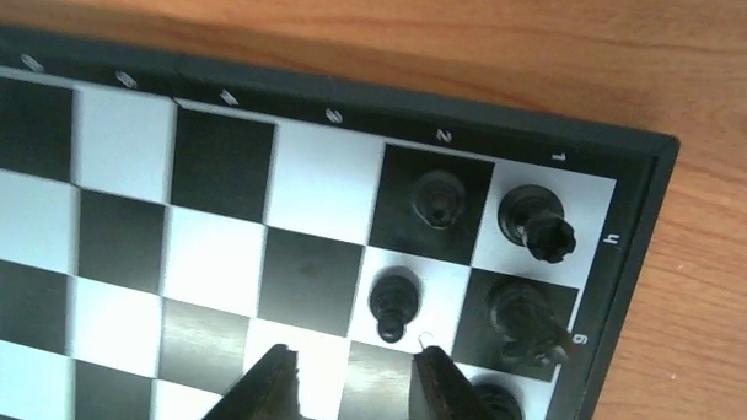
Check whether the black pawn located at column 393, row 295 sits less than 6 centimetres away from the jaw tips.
Yes.
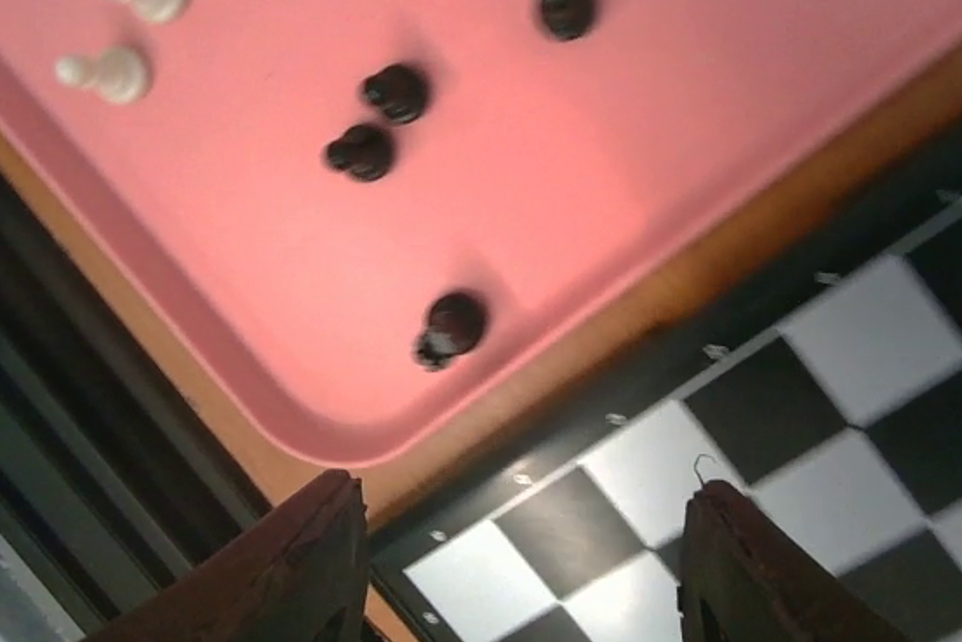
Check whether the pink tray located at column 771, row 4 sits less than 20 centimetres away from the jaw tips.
Yes.
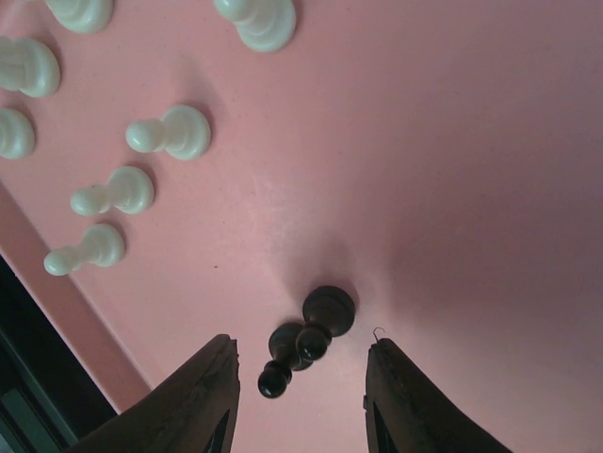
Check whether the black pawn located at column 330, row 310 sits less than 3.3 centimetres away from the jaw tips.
Yes.
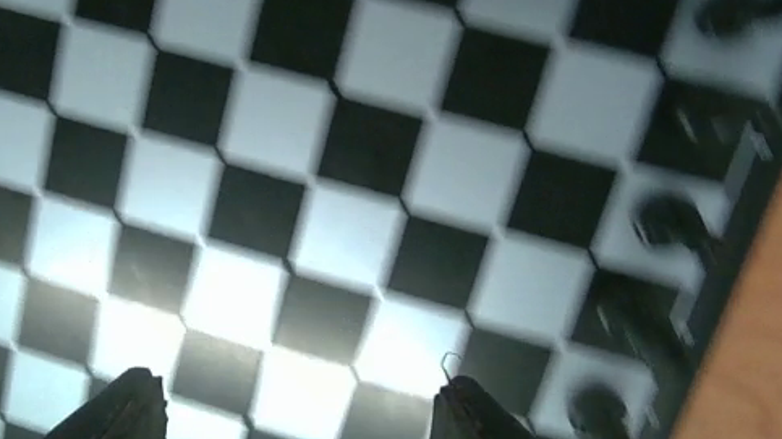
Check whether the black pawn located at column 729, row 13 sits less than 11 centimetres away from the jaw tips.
No.
